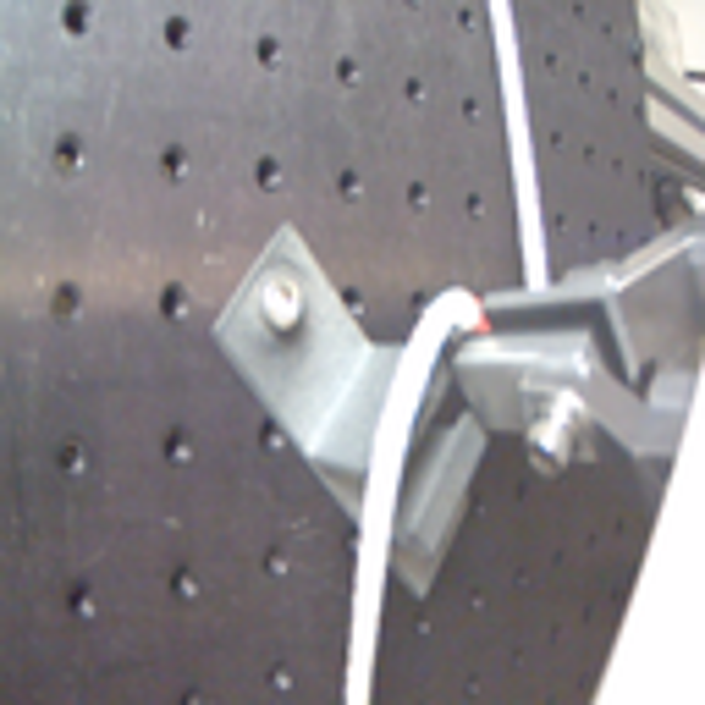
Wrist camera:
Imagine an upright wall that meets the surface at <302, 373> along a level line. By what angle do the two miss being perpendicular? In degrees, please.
0
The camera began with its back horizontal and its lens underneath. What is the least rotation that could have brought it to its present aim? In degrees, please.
35
